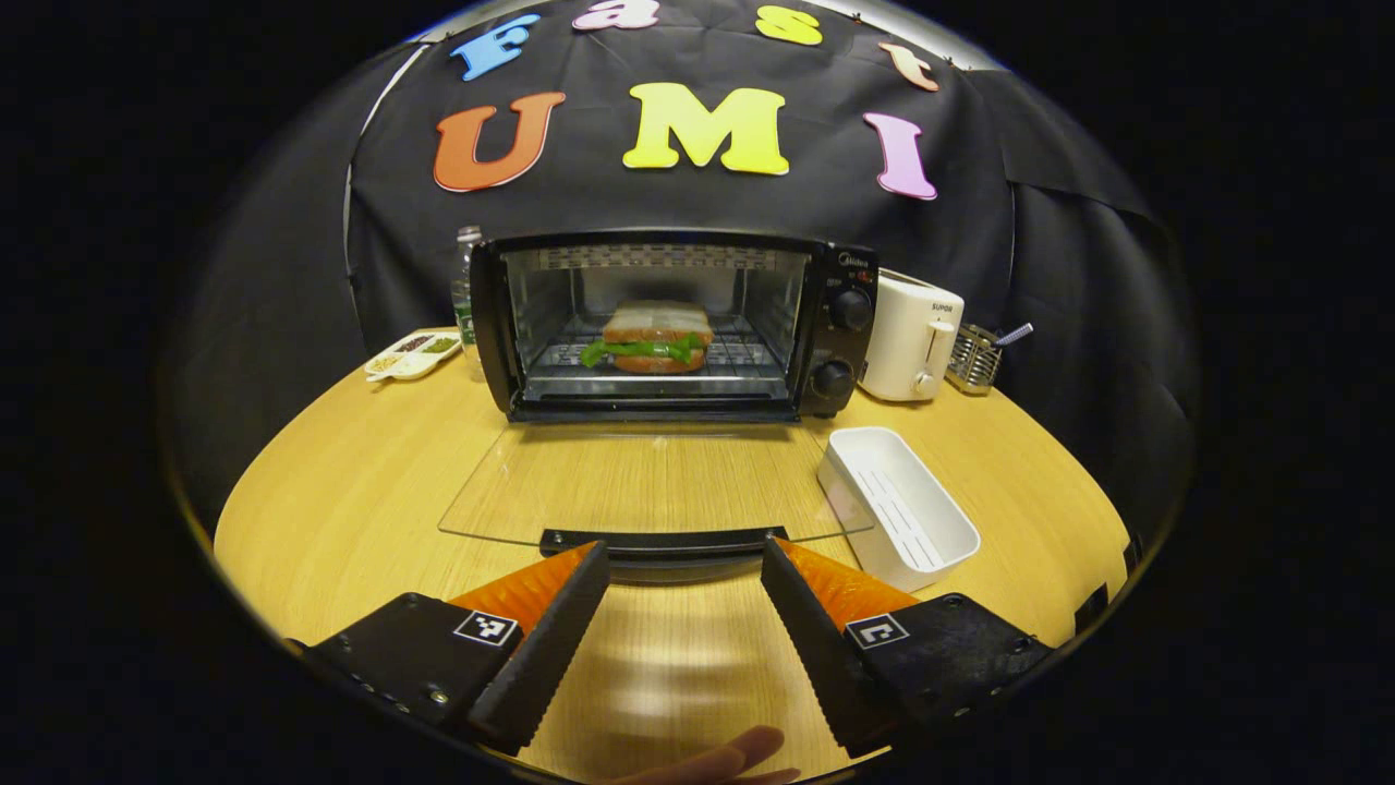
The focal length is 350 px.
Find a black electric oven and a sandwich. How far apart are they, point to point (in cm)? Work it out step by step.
Black electric oven: at (781, 290), depth ~ 30.2 cm
Sandwich: at (656, 336), depth ~ 31.4 cm
Gap across the image ~ 12.6 cm
Depth gap = 31.4 - 30.2 = 1.2 cm
Total distance = sqrt(gap across the image**2 + depth gap**2) = sqrt(12.6**2 + 1.2**2) = 12.7 cm
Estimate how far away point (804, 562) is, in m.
0.12
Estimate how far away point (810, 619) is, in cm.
8.3
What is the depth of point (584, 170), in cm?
50.6
